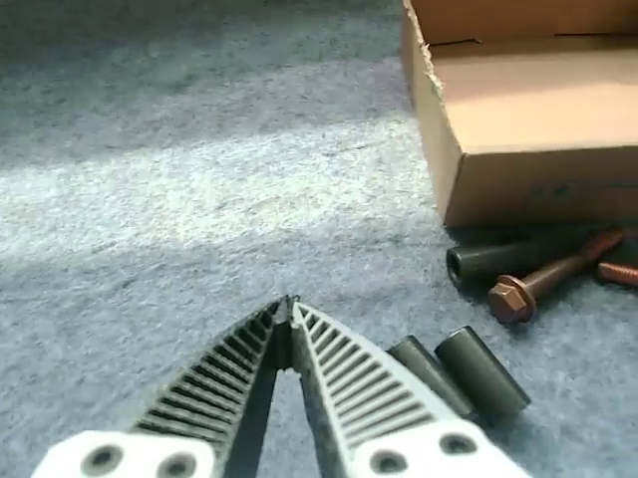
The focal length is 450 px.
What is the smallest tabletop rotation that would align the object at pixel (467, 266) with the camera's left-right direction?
9 degrees
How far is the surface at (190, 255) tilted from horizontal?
0 degrees
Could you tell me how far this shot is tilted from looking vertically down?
34 degrees
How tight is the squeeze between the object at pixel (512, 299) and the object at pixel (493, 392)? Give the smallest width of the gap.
0.7 inches
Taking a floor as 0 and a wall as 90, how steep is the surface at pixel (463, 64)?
0 degrees
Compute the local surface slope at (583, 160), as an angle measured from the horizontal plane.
90 degrees
